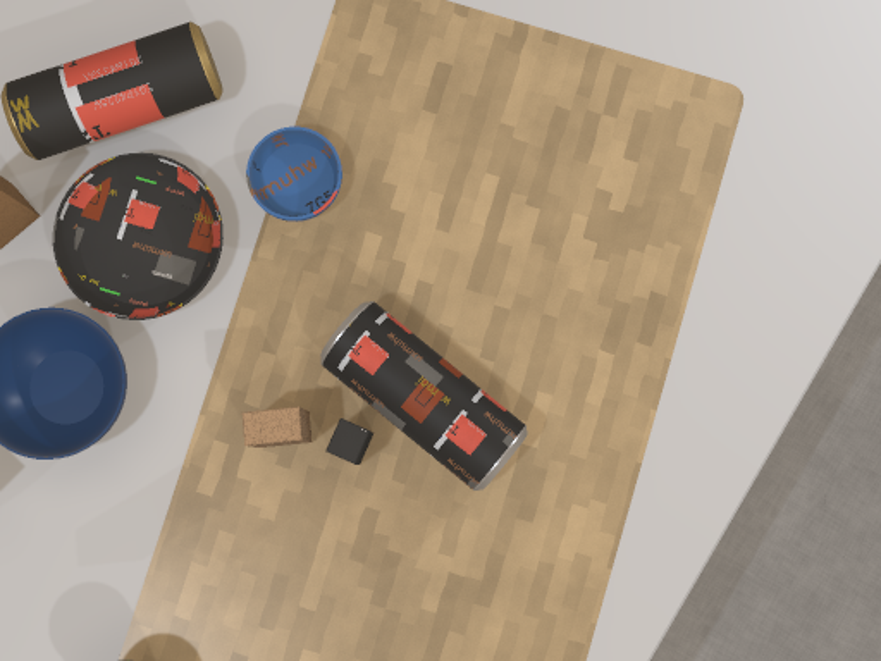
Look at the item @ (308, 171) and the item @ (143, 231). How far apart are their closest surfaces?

2.3 cm

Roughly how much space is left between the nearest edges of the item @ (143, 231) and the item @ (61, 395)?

0.9 cm

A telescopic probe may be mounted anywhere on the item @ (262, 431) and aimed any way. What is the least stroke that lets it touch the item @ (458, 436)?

2.8 cm

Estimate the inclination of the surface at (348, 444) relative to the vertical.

90 degrees

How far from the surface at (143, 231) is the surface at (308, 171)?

11.8 cm

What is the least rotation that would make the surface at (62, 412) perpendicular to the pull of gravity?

0 degrees

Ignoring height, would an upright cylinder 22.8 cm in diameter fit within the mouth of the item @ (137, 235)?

No

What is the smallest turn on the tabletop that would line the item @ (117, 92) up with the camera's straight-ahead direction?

70 degrees

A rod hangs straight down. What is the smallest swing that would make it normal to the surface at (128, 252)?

0 degrees

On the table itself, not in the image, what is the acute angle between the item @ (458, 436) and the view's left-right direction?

39 degrees

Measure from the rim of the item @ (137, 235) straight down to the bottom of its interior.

1.9 cm

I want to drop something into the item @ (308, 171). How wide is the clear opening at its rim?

5.9 cm

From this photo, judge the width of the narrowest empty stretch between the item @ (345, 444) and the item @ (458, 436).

1.2 cm

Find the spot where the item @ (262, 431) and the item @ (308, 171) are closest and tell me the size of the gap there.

12.5 cm

